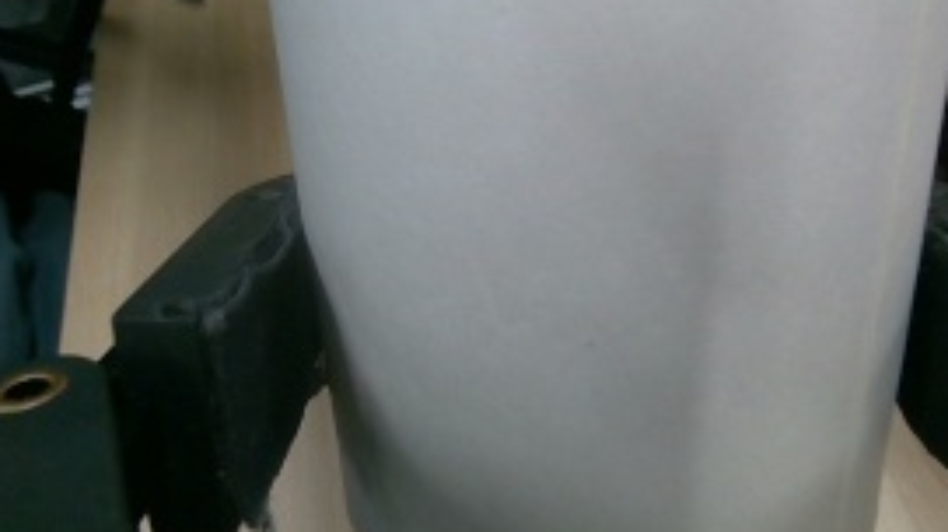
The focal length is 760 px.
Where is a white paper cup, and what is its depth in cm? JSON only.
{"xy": [596, 162], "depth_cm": 5.7}
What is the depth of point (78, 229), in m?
0.281
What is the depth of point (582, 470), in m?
0.067
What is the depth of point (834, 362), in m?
0.068
